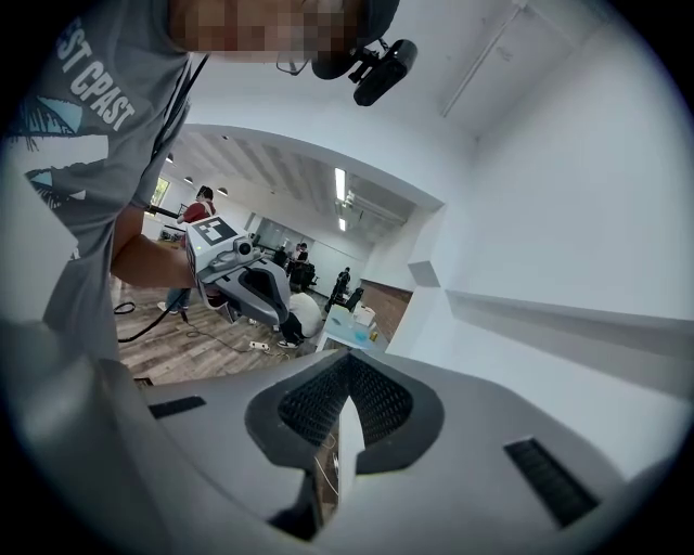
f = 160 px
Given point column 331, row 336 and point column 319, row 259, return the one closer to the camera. Point column 331, row 336.
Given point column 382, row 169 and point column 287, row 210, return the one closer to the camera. Point column 382, row 169.
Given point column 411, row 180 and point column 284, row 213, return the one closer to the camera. Point column 411, row 180.
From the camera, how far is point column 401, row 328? 133 cm.
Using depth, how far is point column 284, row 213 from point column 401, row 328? 478 cm.
